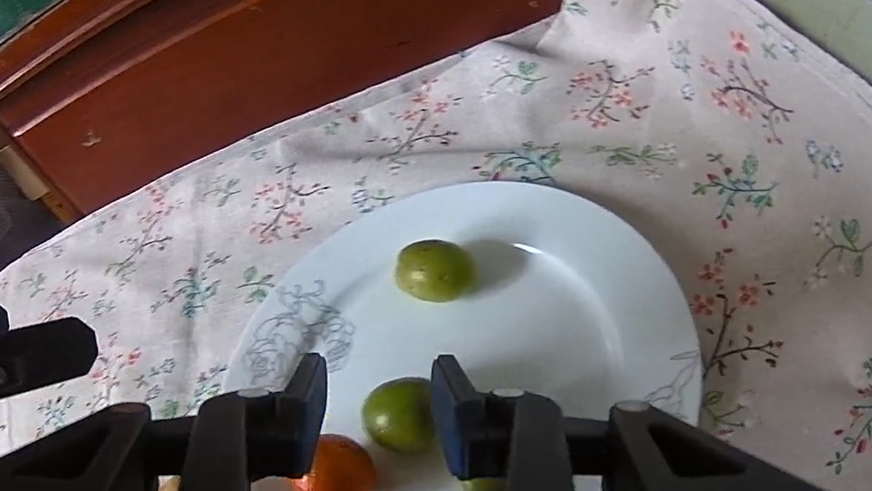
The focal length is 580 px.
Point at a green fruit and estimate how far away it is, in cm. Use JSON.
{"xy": [434, 269], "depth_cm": 24.3}
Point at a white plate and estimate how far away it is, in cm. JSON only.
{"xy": [575, 311], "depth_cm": 22.7}
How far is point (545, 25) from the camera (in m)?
0.341
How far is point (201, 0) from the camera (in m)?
0.316
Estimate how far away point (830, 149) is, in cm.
16.5
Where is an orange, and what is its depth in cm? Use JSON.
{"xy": [340, 482], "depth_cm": 19.6}
